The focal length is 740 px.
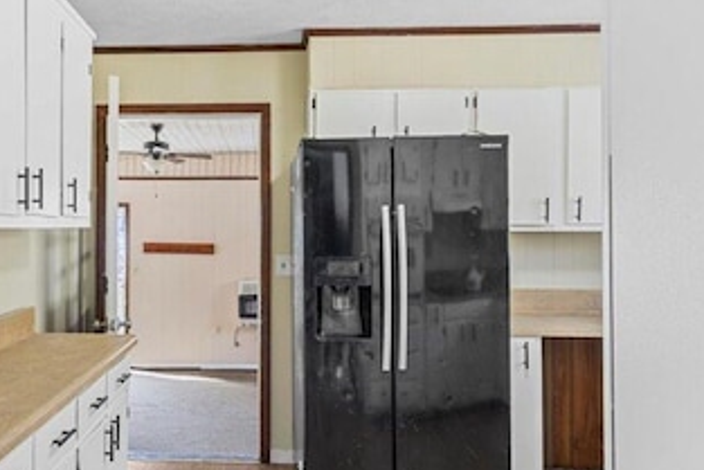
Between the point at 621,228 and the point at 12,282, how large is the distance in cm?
268

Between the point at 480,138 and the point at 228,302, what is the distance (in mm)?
4897

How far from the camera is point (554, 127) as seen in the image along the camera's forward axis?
4.09 meters

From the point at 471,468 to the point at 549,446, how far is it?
3.88 feet

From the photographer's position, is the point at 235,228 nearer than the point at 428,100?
No

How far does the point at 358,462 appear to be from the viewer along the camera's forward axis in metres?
3.31

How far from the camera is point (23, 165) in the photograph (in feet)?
7.34

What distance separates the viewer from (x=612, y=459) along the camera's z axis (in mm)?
1082

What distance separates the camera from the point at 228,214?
25.8 feet

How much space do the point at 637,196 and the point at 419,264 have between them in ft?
7.60

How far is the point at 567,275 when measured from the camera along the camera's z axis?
4.33 metres

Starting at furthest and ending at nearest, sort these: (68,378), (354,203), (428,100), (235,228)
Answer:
(235,228) > (428,100) > (354,203) > (68,378)

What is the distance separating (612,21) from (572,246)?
11.1ft

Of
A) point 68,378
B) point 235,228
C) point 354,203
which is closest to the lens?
point 68,378

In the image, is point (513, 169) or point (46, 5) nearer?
point (46, 5)

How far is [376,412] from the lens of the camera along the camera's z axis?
331 cm

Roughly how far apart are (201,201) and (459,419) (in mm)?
5062

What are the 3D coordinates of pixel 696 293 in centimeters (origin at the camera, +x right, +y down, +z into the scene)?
(36, 6, 86)

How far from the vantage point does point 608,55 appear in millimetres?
1099

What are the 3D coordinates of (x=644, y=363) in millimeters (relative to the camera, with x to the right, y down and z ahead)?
(352, 159, 985)

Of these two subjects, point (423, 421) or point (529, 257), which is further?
point (529, 257)

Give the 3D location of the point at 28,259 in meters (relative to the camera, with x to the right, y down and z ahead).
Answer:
(-1.51, 0.12, 3.24)

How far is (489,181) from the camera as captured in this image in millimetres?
3369
